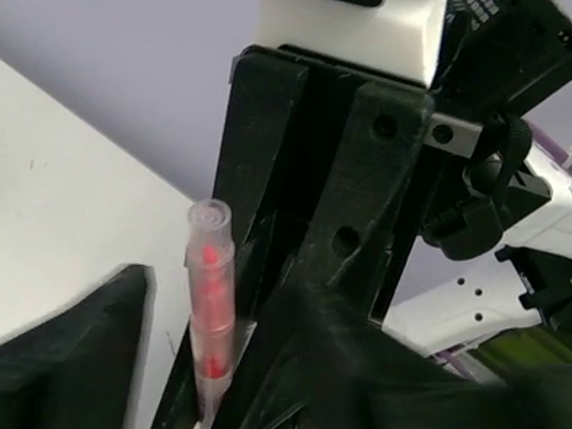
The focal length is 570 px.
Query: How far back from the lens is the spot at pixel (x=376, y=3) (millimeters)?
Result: Maybe 167 mm.
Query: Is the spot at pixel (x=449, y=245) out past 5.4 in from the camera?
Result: yep
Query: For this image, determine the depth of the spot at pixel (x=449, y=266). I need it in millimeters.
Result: The camera is 849 mm from the spot at pixel (x=449, y=266).
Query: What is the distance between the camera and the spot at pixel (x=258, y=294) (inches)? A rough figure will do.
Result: The camera is 7 in from the spot at pixel (x=258, y=294).
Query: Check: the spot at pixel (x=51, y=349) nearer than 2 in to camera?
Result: nope
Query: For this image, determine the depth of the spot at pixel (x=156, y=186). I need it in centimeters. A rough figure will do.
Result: The spot at pixel (x=156, y=186) sits about 79 cm away.
